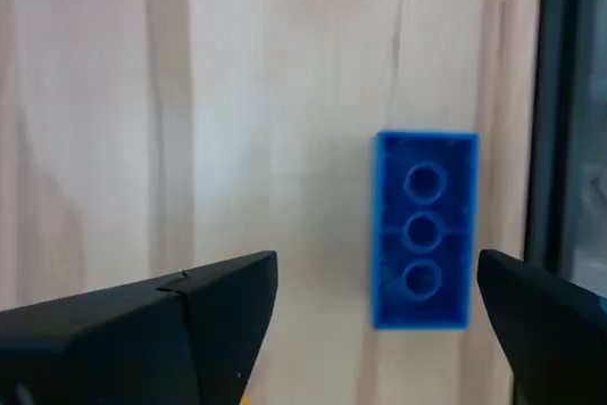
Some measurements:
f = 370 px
**Question:** would the blue block be more than 2 cm across
Yes or no?
**Answer:** Yes.

**Question:** Estimate the actual length of the blue block.
**Answer:** I'd guess 6.6 cm.

**Question:** depth of the blue block
**Answer:** The blue block sits about 12.1 cm away.

